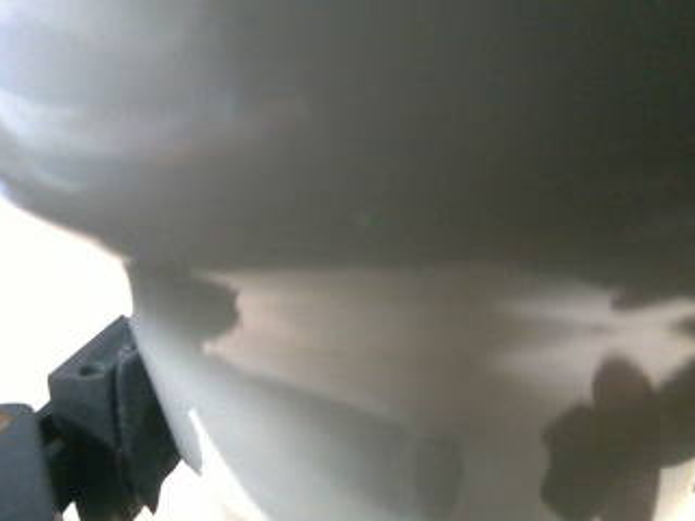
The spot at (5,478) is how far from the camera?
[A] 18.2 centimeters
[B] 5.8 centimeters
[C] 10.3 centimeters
[B] 5.8 centimeters
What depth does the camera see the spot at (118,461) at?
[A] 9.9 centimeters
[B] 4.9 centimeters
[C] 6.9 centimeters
[C] 6.9 centimeters
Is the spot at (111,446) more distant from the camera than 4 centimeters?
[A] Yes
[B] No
[A] Yes
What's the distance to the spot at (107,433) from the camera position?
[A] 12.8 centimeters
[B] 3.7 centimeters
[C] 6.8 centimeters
[C] 6.8 centimeters
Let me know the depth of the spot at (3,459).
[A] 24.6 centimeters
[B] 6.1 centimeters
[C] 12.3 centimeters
[B] 6.1 centimeters
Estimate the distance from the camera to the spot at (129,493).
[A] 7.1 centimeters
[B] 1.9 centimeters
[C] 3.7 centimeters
[A] 7.1 centimeters
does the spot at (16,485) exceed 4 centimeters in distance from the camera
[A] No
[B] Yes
[B] Yes
